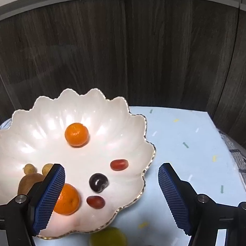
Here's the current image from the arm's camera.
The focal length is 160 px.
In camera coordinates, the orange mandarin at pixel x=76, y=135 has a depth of 11.3 inches.
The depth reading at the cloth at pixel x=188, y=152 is 11.0 inches.
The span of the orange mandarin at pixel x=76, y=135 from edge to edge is 1.8 inches.
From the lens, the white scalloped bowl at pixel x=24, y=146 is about 11.6 inches away.
